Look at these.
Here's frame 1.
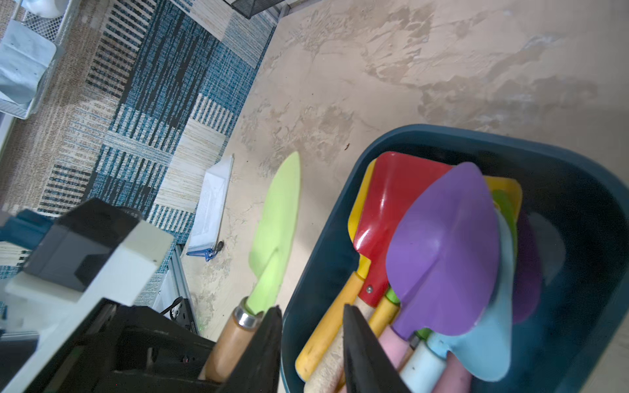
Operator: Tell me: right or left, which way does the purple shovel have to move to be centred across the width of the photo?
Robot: Left
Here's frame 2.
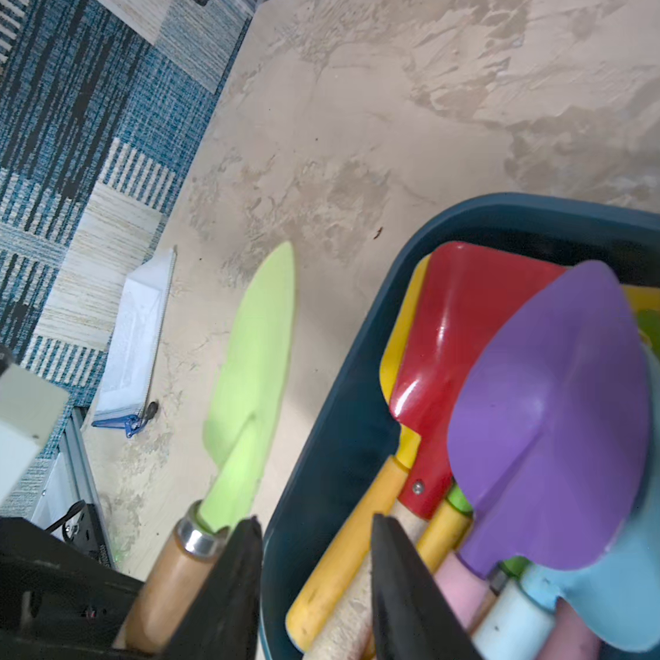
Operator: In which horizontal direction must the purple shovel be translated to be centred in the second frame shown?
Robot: Left
